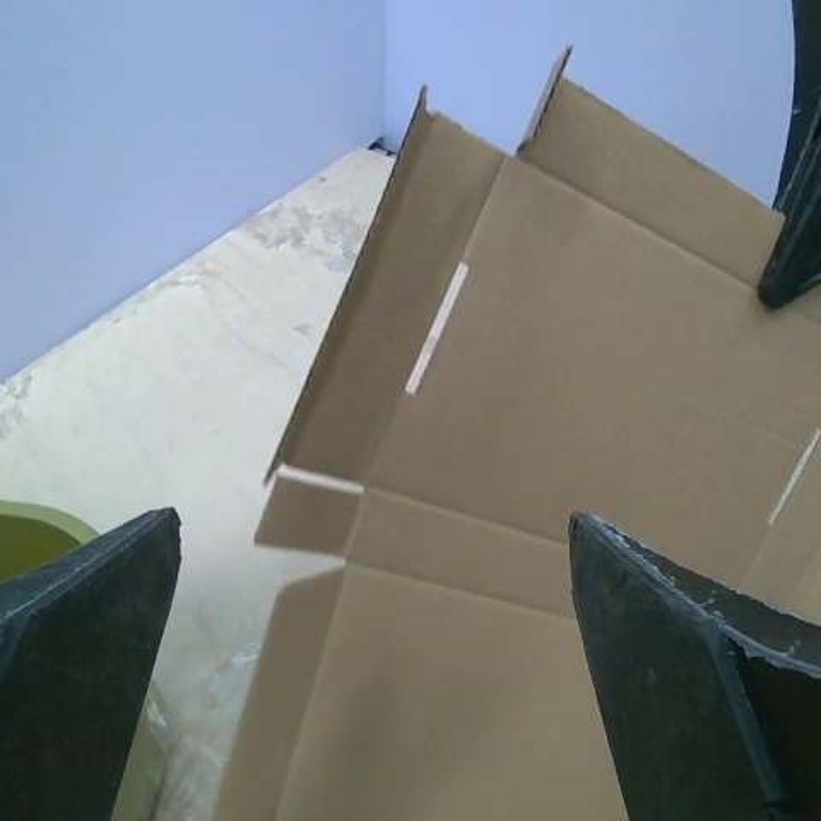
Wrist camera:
Please find the distance between the box near [611, 375] and the gripper's fingertips. Tell me briefly.
Distance from the claw tips to the box near [611, 375] is estimated at 14.9 centimeters.
